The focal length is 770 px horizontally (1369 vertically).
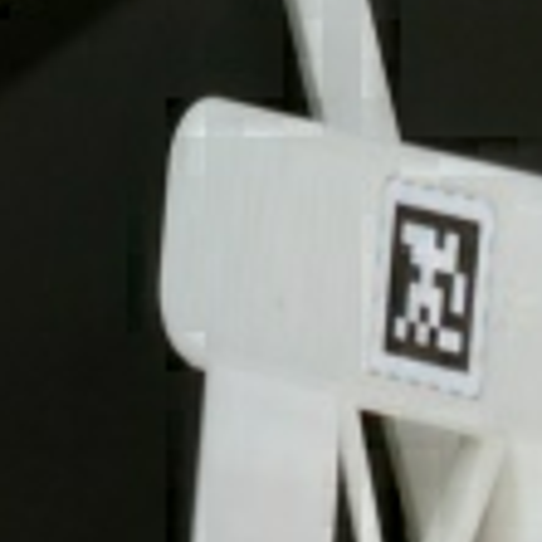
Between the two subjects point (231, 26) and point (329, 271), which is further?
point (231, 26)

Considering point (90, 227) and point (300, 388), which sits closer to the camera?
point (300, 388)

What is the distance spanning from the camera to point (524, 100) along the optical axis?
0.27m

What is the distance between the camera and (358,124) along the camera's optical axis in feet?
0.77

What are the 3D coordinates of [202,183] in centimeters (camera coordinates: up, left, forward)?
(1.1, 1.5, 17.4)

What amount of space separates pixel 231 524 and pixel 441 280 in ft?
0.19

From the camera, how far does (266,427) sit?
6.91 inches

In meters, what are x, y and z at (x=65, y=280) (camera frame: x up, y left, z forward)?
(-0.002, 0.071, 0.263)

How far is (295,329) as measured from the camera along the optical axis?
0.18 meters

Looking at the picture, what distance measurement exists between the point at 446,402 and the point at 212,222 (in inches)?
2.32

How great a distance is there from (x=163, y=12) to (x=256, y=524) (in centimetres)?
12.1

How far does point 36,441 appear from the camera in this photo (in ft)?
0.87

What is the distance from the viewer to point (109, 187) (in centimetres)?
26.1

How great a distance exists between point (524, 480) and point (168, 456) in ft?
0.42

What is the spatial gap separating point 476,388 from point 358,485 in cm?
3.0

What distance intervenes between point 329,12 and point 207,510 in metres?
0.10

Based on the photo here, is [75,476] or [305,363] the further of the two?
[75,476]

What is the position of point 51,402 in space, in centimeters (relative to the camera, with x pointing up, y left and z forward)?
(-2.6, 7.6, 26.5)

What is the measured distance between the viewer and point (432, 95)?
0.27 metres

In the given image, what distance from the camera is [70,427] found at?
0.874ft

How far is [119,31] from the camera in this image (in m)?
0.26
